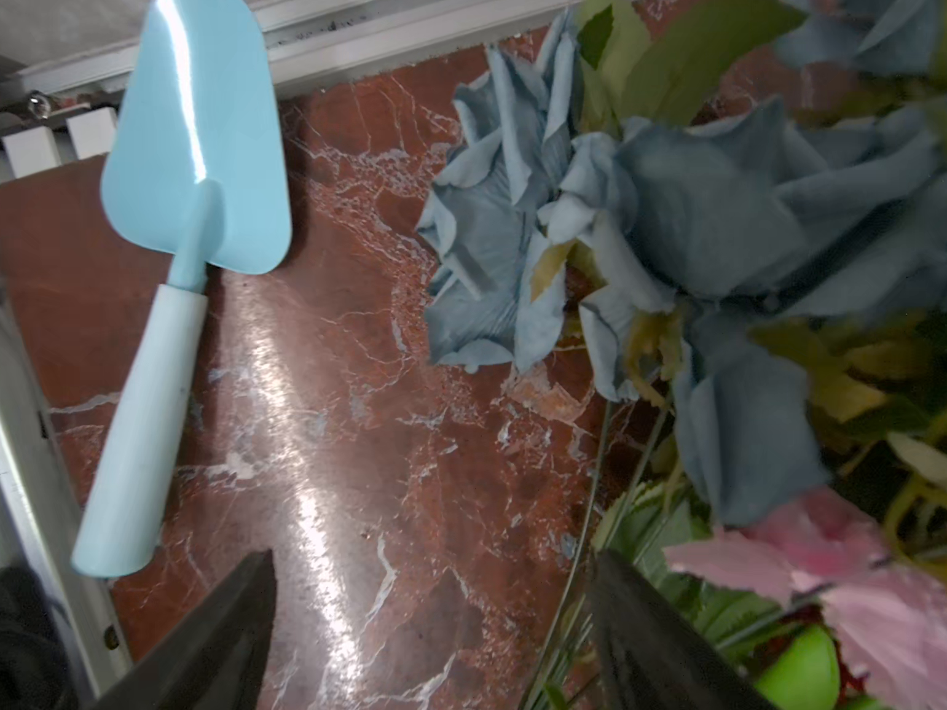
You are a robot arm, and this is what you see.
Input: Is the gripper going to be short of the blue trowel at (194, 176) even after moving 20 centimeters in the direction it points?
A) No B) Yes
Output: A
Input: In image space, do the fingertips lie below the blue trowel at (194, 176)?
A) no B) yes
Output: B
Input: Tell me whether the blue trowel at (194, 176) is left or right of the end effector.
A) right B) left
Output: B
